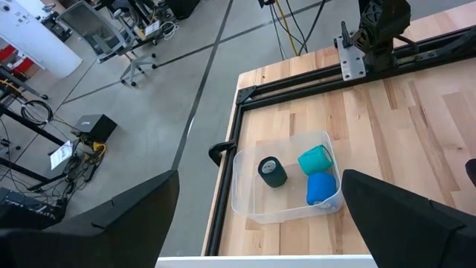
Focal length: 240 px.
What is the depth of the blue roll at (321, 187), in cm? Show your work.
Physical size ≈ 5.3 cm
Edge pixels: (321, 173), (321, 202)
Apparent size = 202 − 173 = 29 px
Depth = focal length × physical size / apparent size = 240 × 5.3 / 29 = 43.9 cm
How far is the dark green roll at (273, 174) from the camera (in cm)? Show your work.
Physical size ≈ 6.7 cm
Edge pixels: (262, 159), (282, 185)
Apparent size = √((282 − 262)² + (185 − 159)²) = 33 px
Depth = focal length × physical size / apparent size = 240 × 6.7 / 33 = 48.7 cm
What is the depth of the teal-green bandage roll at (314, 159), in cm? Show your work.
Physical size ≈ 4.7 cm
Edge pixels: (309, 149), (321, 172)
Apparent size = √((321 − 309)² + (172 − 149)²) = 26 px
Depth = focal length × physical size / apparent size = 240 × 4.7 / 26 = 43.4 cm
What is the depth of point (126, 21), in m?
3.592
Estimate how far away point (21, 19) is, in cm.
386.7
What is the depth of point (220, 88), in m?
2.380
